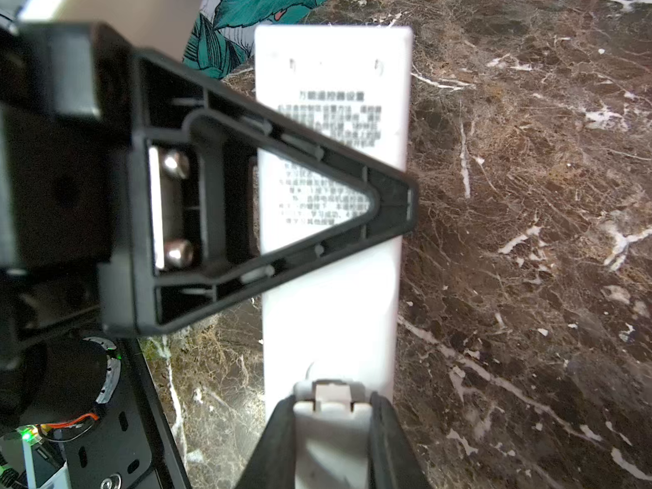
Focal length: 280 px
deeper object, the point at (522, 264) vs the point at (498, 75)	point at (498, 75)
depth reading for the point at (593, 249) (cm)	22
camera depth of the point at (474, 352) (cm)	21
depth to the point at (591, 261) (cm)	21
